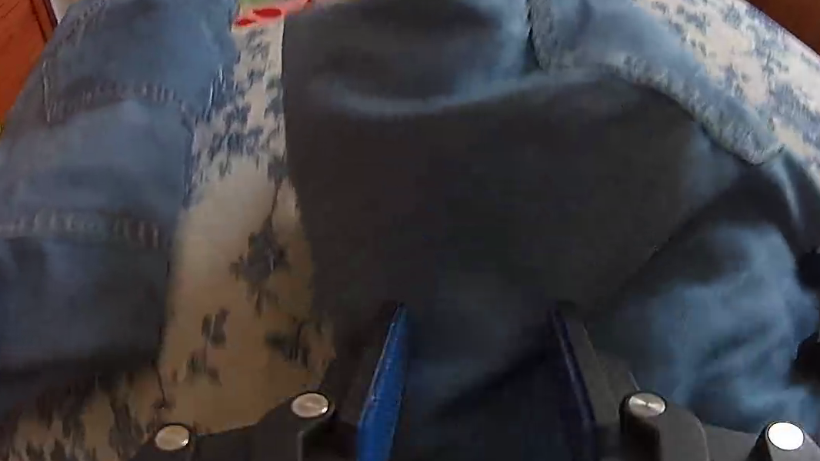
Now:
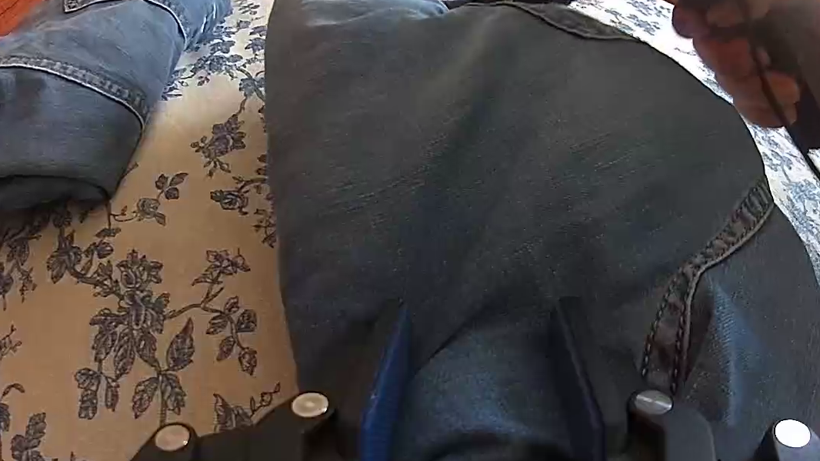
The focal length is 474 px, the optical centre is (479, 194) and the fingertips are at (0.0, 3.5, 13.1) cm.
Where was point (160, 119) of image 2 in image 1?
[187, 237]
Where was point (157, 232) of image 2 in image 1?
[214, 395]
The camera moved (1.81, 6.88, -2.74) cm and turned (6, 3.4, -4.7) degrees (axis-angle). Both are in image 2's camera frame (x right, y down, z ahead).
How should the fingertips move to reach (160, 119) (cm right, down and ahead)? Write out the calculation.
Same point in image 1: (187, 237)
Lens distortion: too large to triangulate
Depth by eye ≈ 21.3 cm
Right of the camera ≈ -17.4 cm
Down from the camera ≈ -4.1 cm
Offset = (right, down, depth) - fingertips = (-17.4, -4.1, 21.3) - (0.0, 3.5, 13.1) = (-17.4, -7.6, 8.2) cm
Is that point where the fingertips would close? no
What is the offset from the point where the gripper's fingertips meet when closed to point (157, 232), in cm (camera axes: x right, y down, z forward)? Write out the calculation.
Same point in image 1: (214, 395)
Lens distortion: too large to triangulate
Depth by eye ≈ 16.2 cm
Right of the camera ≈ -13.3 cm
Down from the camera ≈ 1.6 cm
Offset = (right, down, depth) - fingertips = (-13.3, 1.6, 16.2) - (0.0, 3.5, 13.1) = (-13.3, -1.9, 3.1) cm
Is that point where the fingertips would close? no
